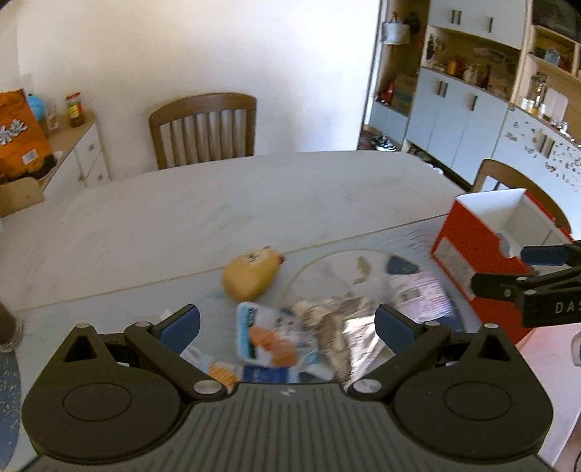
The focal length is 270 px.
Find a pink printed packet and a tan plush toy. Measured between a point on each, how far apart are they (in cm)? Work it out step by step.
Pink printed packet: pixel (425, 294), depth ≈ 28.1 cm
Tan plush toy: pixel (251, 273), depth ≈ 29.3 cm
Offset in the image plane ≈ 20.0 cm
Depth offset = 29.3 - 28.1 = 1.2 cm
Straight-line distance = √(offset in the image plane² + depth offset²) = √(20.0² + 1.2²) = 20.0 cm
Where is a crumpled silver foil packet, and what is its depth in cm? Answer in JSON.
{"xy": [341, 326], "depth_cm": 24.9}
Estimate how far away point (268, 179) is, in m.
0.521
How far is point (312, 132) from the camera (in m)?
1.295
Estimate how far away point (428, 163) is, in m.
2.376
